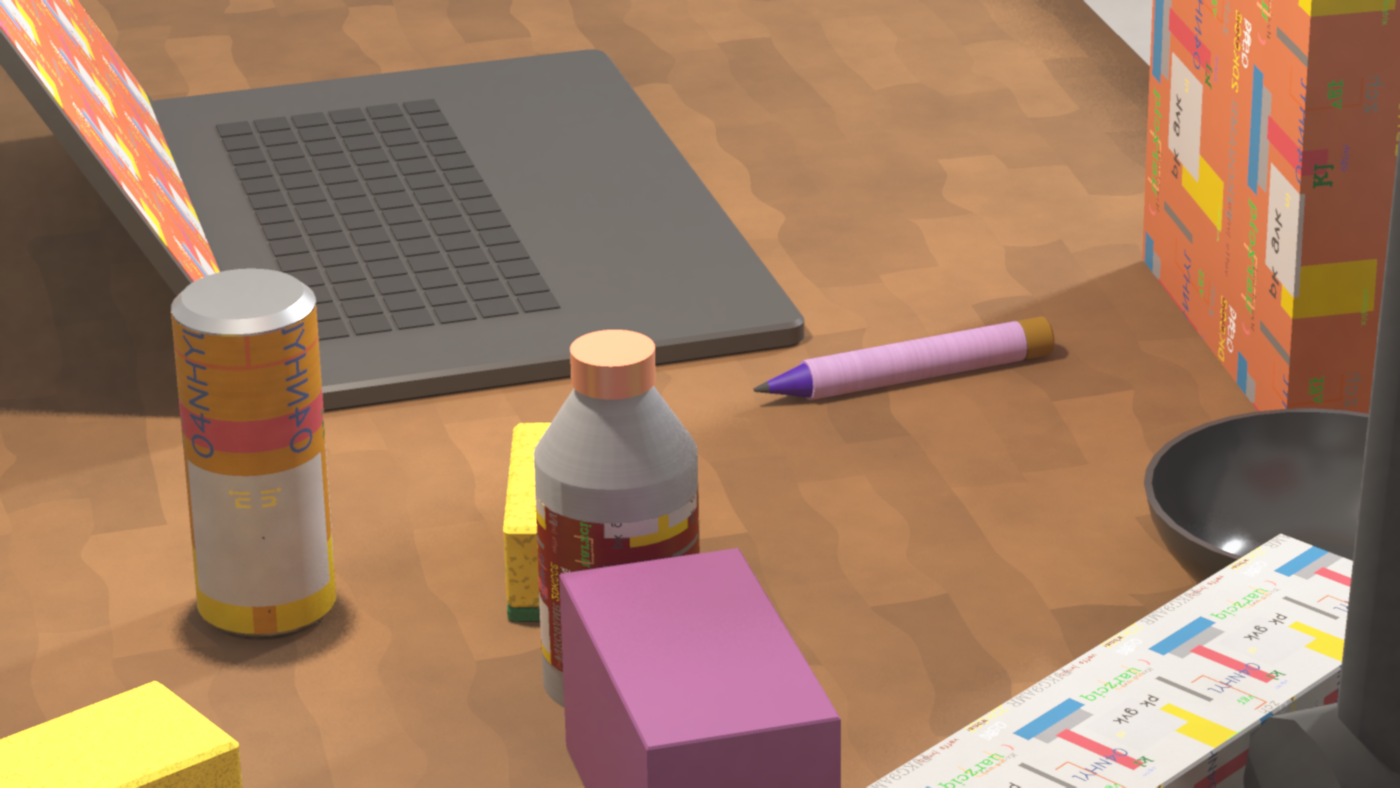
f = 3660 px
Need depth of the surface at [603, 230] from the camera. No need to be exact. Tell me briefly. Depth: 1.7 metres.
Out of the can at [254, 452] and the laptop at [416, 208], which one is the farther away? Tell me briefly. I think the laptop.
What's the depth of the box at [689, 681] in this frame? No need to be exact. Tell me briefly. It's 1.2 metres away.
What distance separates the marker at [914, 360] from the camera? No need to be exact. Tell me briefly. Depth: 1.6 metres.
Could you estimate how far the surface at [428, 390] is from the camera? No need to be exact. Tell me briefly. Its depth is about 1.6 metres.
